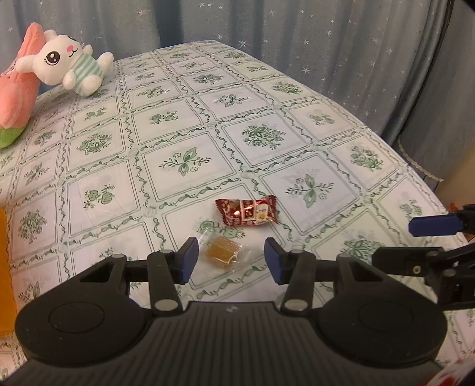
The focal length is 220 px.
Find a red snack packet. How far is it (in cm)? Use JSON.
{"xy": [248, 211], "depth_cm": 17.9}
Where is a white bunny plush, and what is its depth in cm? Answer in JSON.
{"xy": [69, 66], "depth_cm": 27.1}
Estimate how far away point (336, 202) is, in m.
0.20
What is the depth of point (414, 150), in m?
0.81
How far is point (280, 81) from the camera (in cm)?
35.1
